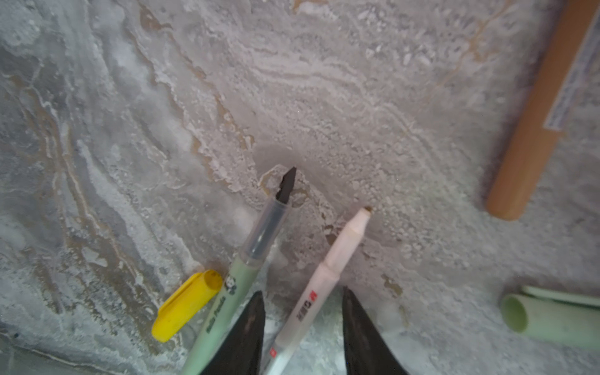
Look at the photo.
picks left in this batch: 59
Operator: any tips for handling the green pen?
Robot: Grip the barrel, avoid the exposed tip
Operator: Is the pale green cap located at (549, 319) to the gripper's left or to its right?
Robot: Right.
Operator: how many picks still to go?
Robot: 59 picks
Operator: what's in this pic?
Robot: Two dark gripper fingertips are around a white marker on a grey marbled surface, with a green pen, a yellow cap, a pale green cap and a brown cylindrical object nearby.
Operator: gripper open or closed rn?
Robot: It's open, with a gap between the fingertips.
